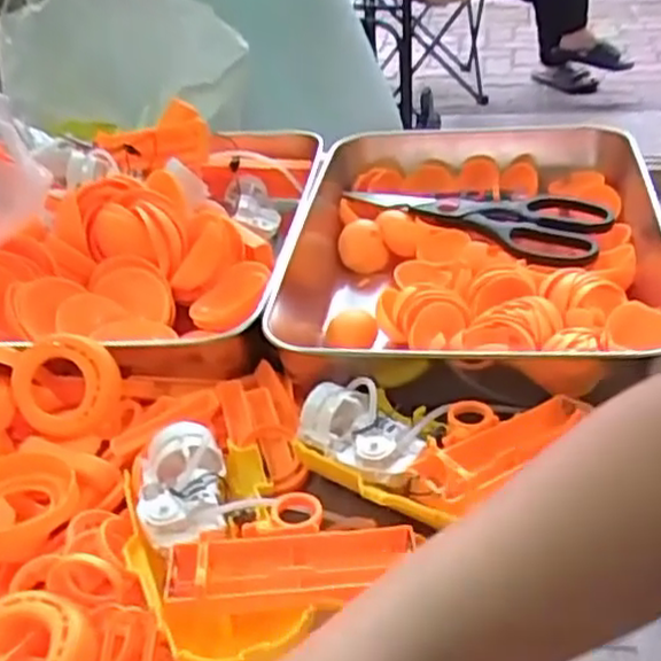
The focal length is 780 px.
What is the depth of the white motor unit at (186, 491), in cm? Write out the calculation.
Edge pixels: (182, 421), (182, 543)
Real span ~ 5.9 cm
Apparent span = 543 - 421 = 122 px
Depth = focal length * real span / apparent span = 780 * 5.9 / 122 = 37.7 cm
